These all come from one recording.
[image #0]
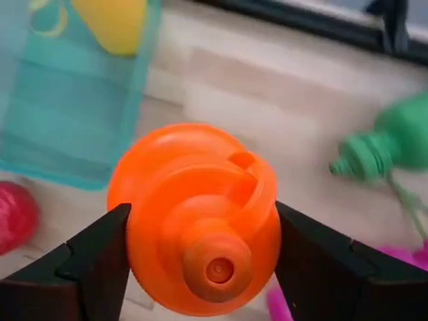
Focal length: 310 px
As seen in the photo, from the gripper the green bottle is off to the right.
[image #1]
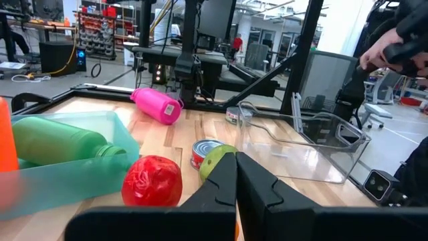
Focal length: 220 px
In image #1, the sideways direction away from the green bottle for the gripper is right.
